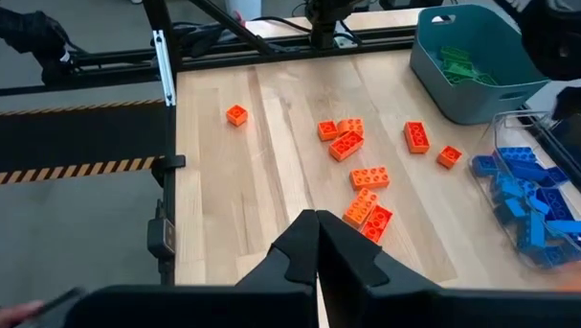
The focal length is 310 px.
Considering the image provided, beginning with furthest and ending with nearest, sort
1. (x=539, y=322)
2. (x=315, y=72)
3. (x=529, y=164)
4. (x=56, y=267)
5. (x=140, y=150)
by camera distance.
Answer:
1. (x=140, y=150)
2. (x=56, y=267)
3. (x=315, y=72)
4. (x=529, y=164)
5. (x=539, y=322)

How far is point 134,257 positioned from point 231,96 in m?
0.996

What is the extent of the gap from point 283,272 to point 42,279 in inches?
63.93

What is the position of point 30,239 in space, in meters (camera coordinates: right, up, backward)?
(-1.141, -0.329, -1.339)

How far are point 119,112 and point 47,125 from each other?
15.14 inches

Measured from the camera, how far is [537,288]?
1.512ft

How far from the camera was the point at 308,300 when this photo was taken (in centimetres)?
3.6

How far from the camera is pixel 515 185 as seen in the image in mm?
524

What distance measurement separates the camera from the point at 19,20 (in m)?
0.572

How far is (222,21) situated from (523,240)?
693mm

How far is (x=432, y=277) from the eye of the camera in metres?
0.465

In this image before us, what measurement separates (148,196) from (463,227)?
4.499 ft

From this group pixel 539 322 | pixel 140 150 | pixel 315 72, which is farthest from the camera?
pixel 140 150

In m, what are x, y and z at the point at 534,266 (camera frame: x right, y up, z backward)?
(0.378, -0.158, -0.476)

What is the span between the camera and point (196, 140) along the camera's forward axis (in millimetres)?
603

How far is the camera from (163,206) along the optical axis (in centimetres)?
49.8

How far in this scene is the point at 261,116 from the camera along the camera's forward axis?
645mm

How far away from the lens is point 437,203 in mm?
539

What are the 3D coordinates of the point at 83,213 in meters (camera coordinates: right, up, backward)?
(-0.955, -0.228, -1.417)

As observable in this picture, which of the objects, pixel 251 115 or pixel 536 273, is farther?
pixel 251 115

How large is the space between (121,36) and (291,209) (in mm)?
2233

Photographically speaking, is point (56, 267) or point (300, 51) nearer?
point (300, 51)

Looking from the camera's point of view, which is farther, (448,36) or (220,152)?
(448,36)
